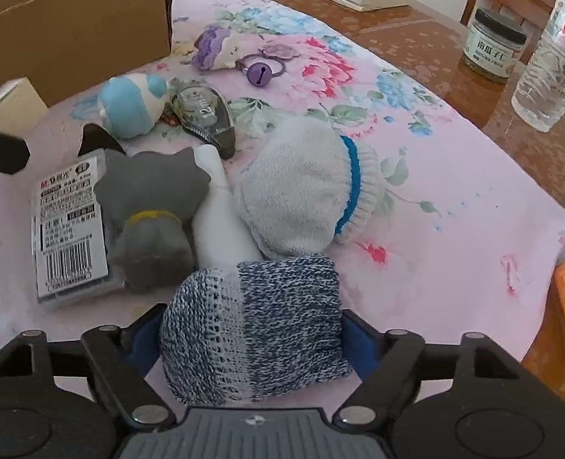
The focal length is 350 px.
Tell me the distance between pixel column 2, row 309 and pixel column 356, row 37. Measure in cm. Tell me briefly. A string stretched from pixel column 2, row 309 to pixel column 356, row 37 would measure 42.7 centimeters.
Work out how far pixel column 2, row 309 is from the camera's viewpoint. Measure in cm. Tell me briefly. The depth of pixel column 2, row 309 is 14.8 centimeters.
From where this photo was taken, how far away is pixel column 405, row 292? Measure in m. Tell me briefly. Pixel column 405, row 292 is at a depth of 0.180 meters.
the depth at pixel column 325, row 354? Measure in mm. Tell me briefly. The distance from the camera to pixel column 325, row 354 is 133 millimeters.
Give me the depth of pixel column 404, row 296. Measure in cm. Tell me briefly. Seen from the camera, pixel column 404, row 296 lies at a depth of 17.9 centimeters.
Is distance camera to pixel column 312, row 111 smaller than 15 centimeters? no
